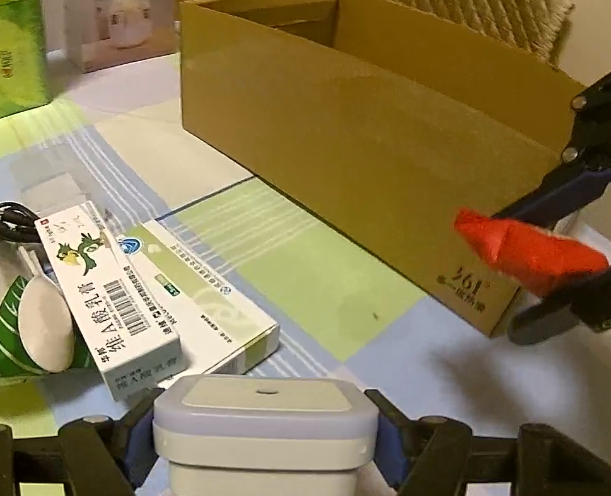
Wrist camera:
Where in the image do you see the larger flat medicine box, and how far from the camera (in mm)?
(x=207, y=305), 250mm
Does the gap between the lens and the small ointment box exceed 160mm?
Yep
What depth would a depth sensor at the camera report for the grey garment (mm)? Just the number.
Not in the image
